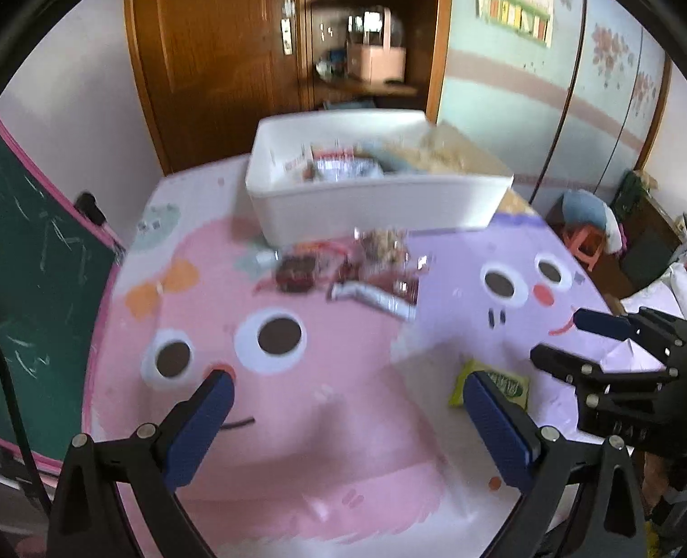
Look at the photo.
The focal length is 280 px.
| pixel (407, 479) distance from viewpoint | 16.4 centimetres |
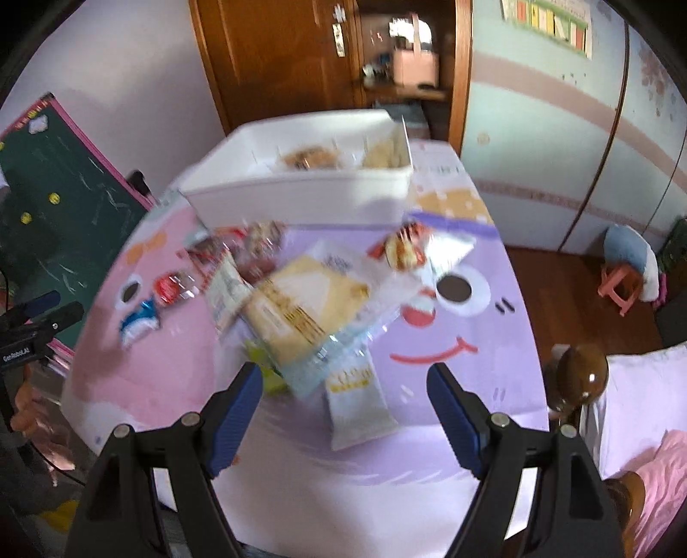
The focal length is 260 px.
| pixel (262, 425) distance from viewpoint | 20.3 centimetres |
